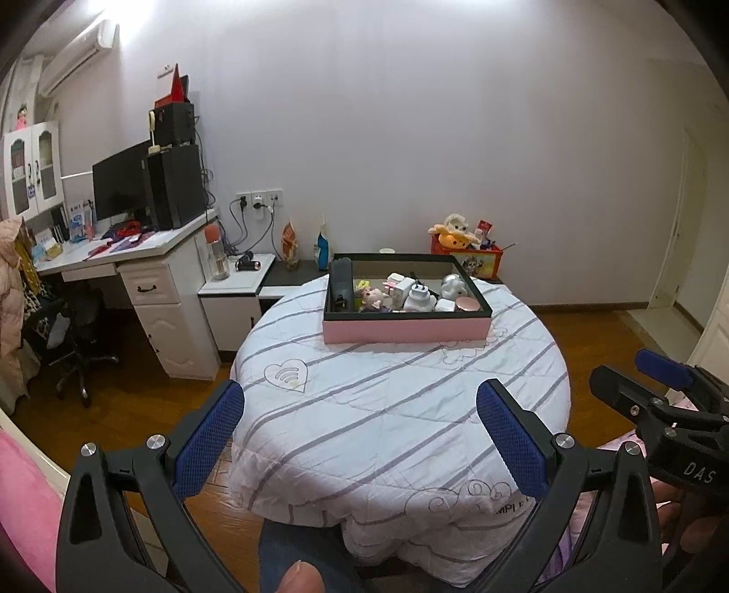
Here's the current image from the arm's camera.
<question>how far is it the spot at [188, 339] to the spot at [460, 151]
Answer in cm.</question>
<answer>157.5cm</answer>
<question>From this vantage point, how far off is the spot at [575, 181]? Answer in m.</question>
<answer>1.224m</answer>
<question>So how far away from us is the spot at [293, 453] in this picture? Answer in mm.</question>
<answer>284mm</answer>
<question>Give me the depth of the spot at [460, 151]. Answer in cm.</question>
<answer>119.7cm</answer>
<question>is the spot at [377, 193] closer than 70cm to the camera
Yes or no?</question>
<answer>no</answer>
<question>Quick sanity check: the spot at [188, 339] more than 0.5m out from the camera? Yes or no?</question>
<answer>yes</answer>
